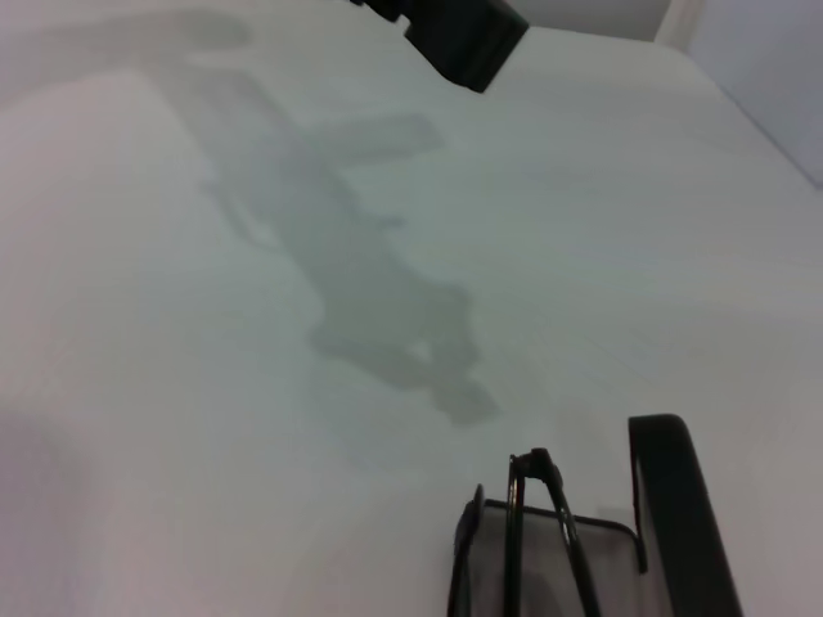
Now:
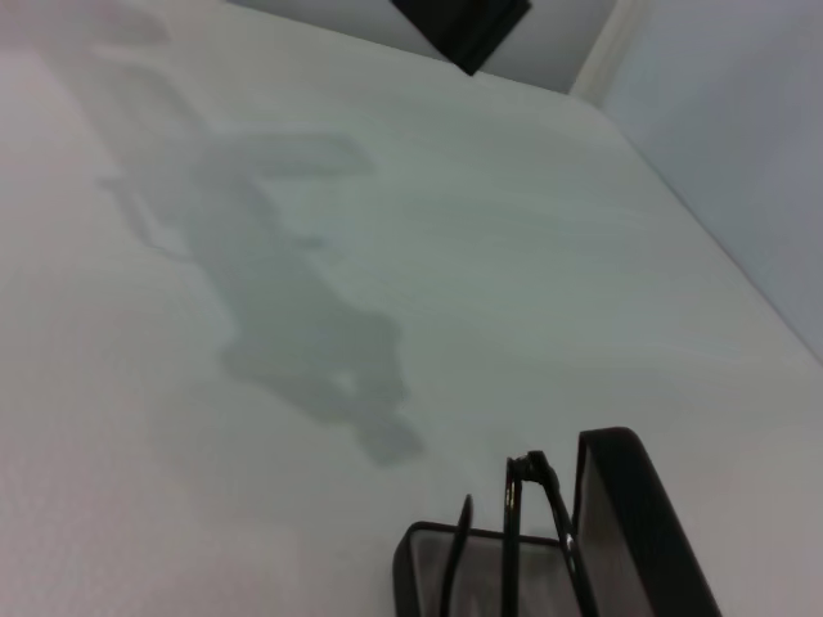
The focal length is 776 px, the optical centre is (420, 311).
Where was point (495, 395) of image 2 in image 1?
[567, 357]
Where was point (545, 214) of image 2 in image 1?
[624, 172]
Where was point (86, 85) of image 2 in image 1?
[183, 95]
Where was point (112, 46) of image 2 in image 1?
[204, 54]
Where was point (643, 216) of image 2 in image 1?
[731, 164]
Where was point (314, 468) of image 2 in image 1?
[393, 432]
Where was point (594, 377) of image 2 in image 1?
[669, 334]
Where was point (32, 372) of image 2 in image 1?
[150, 359]
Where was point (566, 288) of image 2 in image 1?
[643, 247]
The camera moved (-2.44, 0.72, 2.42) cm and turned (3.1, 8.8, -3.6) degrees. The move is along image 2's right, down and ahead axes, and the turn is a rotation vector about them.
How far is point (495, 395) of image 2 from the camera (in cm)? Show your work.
In image 1: (567, 357)
Lens distortion: small
Without the rotation = (567, 357) rotated by (-3.1, -8.8, 3.6) degrees = (442, 404)
Disparity in x = 442 - 495 = -53 px
Pixels from centre = 442 - 420 = 22 px
Depth = (focal length * move right - pixels from centre * move ahead) / disparity = (776 * (-2.44) - 22 * 2.42) / (-53) = (-1893.44 - 53.24) / (-53) = -1946.68 / (-53) = 36.7 cm
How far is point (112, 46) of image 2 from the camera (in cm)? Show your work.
In image 1: (204, 54)
Lens distortion: small
Without the rotation = (204, 54) rotated by (-3.1, -8.8, 3.6) degrees = (90, 70)
Disparity in y = 70 - 46 = 24 px
Pixels from centre = 70 - 311 = -241 px
Depth = (focal length * move down - pixels from centre * move ahead) / disparity = (776 * 0.72 - (-241) * 2.42) / 24 = (558.72 - (-583.22)) / 24 = 1141.94 / 24 = 47.6 cm
